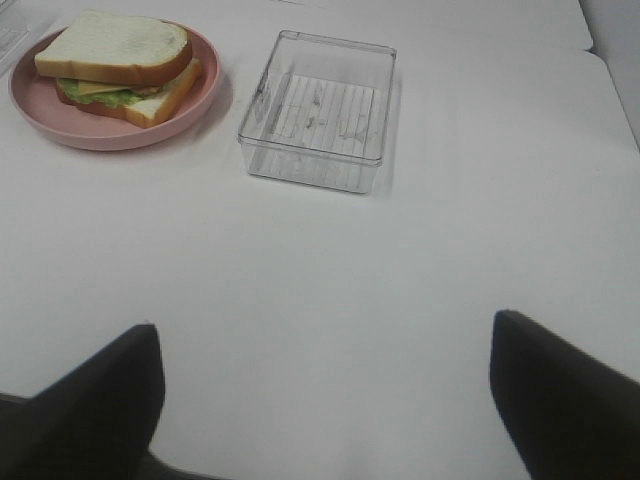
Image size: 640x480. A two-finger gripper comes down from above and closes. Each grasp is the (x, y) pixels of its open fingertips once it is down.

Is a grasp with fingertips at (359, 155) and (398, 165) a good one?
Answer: Yes

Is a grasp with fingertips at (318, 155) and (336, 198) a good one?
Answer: Yes

